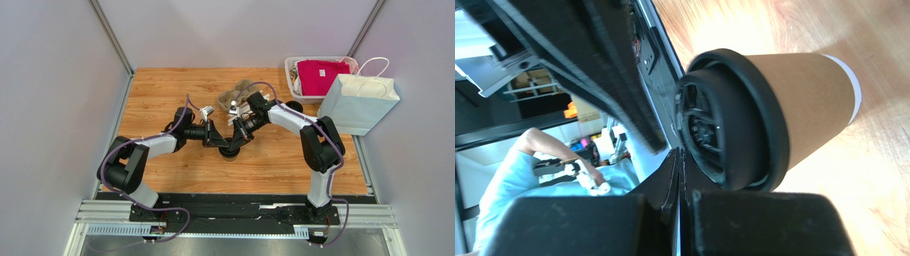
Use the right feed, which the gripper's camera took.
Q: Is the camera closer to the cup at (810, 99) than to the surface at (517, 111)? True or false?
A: true
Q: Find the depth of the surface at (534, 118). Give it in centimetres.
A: 399.0 cm
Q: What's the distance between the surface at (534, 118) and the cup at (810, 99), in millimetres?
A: 4675 mm
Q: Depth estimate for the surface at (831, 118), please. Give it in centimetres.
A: 12.6 cm
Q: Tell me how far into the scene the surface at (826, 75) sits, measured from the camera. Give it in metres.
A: 0.128 m
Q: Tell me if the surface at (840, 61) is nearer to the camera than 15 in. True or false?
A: true
